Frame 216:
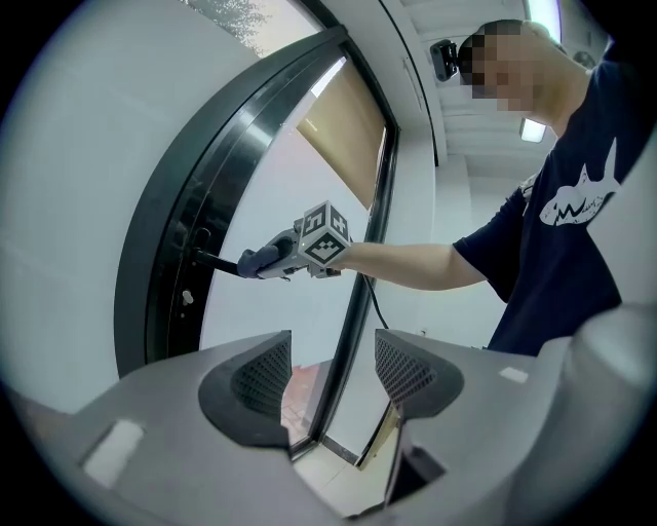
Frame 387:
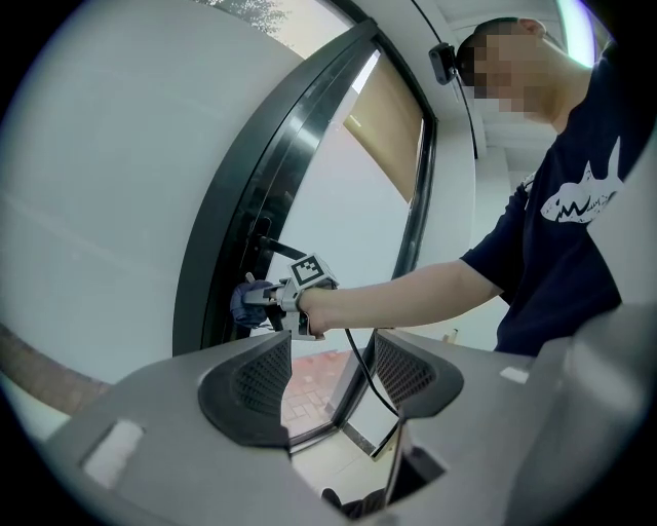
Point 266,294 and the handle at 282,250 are 10 centimeters apart.
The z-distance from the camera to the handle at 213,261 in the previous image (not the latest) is 26 centimeters.
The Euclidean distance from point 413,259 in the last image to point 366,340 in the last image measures 57 centimeters.
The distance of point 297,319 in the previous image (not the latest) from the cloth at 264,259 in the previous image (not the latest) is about 36 centimeters.
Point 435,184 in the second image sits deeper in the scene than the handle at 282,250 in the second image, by 58 centimeters.
